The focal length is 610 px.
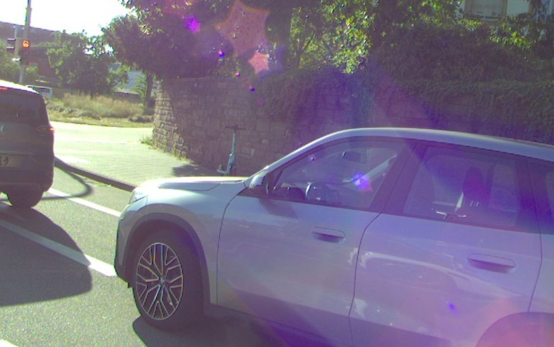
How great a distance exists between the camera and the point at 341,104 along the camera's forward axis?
12509mm

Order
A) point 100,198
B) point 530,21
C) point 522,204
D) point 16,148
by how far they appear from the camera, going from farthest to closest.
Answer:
point 530,21, point 100,198, point 16,148, point 522,204

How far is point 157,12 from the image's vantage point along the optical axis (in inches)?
766

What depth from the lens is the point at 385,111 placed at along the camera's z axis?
459 inches

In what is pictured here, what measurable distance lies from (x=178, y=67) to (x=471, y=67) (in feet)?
37.6

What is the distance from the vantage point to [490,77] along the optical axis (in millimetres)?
11039

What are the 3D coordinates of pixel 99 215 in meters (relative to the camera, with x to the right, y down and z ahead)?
(-2.54, 0.57, 8.80)

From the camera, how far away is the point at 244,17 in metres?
14.3

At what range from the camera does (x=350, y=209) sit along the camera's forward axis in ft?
12.0

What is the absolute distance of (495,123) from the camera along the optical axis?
33.1 feet

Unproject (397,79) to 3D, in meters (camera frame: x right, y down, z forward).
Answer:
(2.32, -1.75, 11.61)

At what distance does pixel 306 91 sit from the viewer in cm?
1318

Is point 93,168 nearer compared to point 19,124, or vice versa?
point 19,124

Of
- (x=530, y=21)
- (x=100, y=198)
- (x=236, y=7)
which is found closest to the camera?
(x=100, y=198)

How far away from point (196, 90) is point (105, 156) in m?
3.13

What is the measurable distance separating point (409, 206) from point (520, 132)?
7248 millimetres

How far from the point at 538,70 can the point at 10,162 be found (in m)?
8.59

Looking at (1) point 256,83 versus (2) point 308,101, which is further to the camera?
(1) point 256,83

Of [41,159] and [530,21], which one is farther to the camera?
[530,21]

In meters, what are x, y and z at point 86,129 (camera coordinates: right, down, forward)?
(-8.74, -1.96, 27.94)

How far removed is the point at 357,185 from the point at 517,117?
5.73m

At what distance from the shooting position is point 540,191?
9.99ft

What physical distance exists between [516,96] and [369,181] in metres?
5.77
